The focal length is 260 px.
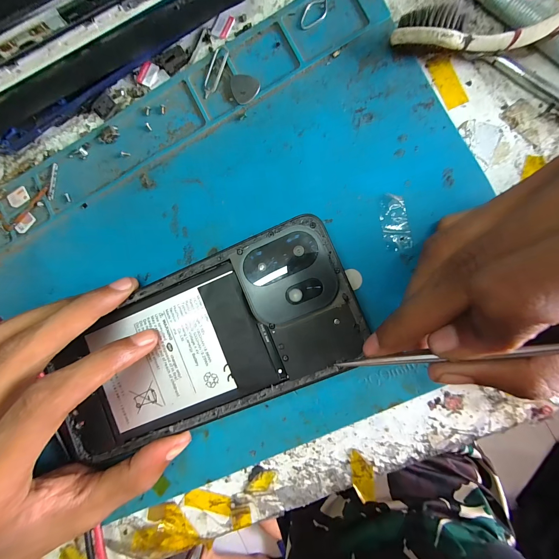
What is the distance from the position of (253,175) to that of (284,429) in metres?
0.130

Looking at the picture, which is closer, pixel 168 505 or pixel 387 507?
pixel 168 505

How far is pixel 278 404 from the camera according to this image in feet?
0.424

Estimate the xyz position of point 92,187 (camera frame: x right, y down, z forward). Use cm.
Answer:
(-10.4, -5.1, 14.2)

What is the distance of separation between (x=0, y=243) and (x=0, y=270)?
0.016 meters

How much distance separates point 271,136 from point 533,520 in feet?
4.610

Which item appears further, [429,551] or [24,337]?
[429,551]

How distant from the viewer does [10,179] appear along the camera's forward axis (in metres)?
0.150

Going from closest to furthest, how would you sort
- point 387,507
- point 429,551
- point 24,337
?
point 24,337, point 429,551, point 387,507

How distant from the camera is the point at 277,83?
0.427ft

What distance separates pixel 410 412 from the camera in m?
0.122

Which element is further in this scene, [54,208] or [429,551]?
[429,551]

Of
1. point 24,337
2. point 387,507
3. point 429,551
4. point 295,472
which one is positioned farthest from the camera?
point 387,507

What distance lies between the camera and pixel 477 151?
119 mm

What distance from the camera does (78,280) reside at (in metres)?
0.142

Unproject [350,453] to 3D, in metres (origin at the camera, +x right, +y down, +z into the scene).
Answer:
(0.035, 0.085, 0.125)

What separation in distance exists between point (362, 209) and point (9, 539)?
20.0cm

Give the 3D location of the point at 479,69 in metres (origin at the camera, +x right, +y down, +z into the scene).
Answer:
(0.093, -0.098, 0.120)

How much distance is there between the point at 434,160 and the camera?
120 mm

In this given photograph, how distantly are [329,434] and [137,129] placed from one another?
0.187 metres

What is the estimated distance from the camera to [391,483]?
310 millimetres

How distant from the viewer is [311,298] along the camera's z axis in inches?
4.67

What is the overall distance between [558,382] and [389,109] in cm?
12.5
